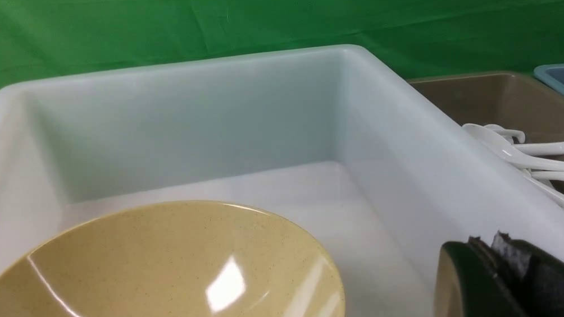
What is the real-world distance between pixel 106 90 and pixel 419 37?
38.0cm

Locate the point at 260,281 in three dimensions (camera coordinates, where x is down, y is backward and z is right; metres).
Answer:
(0.094, -0.388, -0.016)

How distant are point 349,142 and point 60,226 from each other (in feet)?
1.121

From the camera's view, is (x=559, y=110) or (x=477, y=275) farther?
(x=559, y=110)

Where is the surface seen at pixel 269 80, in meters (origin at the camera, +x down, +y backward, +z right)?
(-0.090, -0.585, -0.014)

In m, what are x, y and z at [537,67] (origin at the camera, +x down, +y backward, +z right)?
(-0.123, -0.678, 0.344)

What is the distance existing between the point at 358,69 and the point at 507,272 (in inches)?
18.58

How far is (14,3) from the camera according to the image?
22.09 inches

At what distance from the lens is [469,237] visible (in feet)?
1.270

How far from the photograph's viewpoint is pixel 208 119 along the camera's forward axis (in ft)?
1.952

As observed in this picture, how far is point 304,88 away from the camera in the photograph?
1.957 ft

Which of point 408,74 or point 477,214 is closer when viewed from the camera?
point 477,214

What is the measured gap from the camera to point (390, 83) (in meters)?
0.498

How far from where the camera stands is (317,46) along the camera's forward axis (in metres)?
0.622

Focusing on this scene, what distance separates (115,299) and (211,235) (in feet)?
0.276

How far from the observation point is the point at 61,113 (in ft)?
1.836

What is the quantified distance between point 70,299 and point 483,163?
0.311 meters

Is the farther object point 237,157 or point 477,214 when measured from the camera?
point 237,157

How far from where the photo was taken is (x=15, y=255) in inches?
16.70

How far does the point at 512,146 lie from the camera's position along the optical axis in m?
0.551

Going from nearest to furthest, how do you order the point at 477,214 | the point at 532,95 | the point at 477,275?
1. the point at 477,275
2. the point at 477,214
3. the point at 532,95

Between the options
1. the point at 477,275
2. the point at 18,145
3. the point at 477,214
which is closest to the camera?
the point at 477,275

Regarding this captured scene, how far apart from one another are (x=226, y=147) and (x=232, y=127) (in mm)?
28
